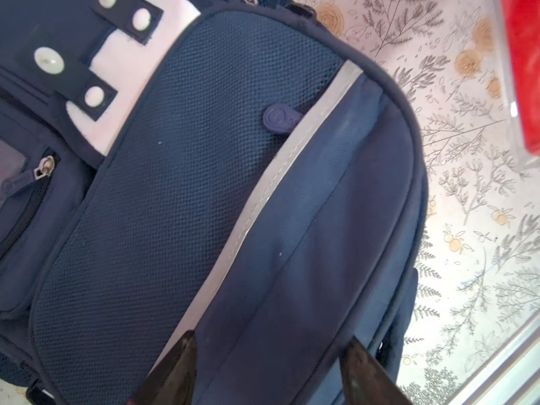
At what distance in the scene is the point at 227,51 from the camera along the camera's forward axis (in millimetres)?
133

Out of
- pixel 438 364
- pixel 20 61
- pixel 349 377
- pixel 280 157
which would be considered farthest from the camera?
pixel 438 364

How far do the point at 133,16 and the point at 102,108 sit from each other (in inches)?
2.59

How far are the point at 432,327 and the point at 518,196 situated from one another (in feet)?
0.53

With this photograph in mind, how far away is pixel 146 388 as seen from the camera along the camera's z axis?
0.06 metres

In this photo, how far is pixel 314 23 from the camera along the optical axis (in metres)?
0.13

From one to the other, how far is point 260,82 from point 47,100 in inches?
6.41

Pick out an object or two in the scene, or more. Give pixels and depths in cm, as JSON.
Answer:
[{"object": "bag", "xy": [172, 196], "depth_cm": 13.6}]

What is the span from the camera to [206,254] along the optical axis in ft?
0.41

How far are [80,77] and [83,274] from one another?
5.09 inches

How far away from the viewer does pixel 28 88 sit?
6.62 inches

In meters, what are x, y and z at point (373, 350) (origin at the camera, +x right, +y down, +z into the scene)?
(0.052, 0.070, 0.110)

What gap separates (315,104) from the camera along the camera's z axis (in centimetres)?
11.2

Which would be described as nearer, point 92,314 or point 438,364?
point 92,314

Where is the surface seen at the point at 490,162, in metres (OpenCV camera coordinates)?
(0.239, -0.040, 0.247)

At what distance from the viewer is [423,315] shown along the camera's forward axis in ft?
0.77

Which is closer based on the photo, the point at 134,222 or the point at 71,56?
the point at 134,222

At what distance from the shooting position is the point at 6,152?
172 mm
